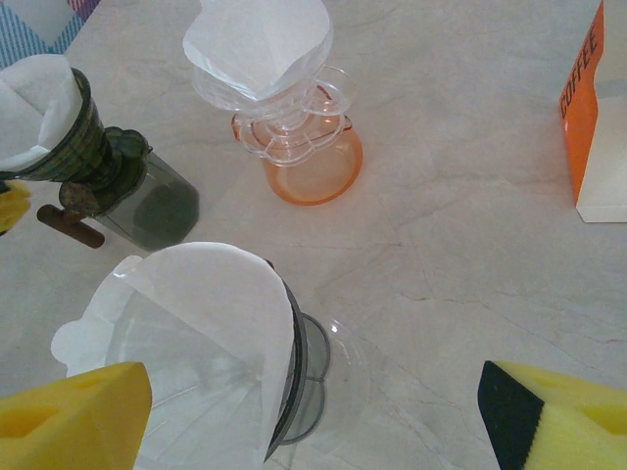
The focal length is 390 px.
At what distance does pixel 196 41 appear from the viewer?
270 mm

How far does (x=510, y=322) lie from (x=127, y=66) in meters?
0.612

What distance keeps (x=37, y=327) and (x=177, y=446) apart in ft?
1.184

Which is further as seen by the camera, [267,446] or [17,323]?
[17,323]

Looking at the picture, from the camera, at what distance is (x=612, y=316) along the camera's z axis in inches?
11.42

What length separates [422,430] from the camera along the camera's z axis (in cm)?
29.5

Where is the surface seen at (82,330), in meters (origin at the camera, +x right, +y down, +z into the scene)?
(-0.102, 0.043, 0.173)

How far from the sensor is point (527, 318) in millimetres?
305

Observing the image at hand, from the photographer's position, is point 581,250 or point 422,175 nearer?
point 581,250

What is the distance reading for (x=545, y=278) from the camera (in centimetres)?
31.3

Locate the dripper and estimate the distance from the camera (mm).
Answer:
[300,364], 155 mm

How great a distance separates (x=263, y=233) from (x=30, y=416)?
333mm

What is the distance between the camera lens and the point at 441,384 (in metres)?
0.304

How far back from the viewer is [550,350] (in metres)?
0.292

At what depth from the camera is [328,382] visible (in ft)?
1.073

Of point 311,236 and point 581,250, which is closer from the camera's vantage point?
point 581,250

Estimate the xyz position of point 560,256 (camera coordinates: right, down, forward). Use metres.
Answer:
(0.209, 0.016, 0.316)

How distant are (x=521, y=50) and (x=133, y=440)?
0.479m
